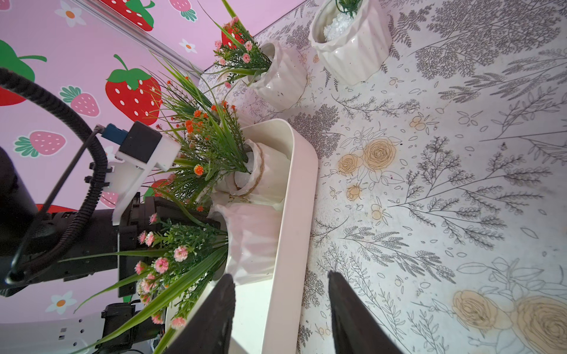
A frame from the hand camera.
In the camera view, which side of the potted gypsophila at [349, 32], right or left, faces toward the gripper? Left.
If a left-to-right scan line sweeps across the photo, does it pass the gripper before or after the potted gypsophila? Before.
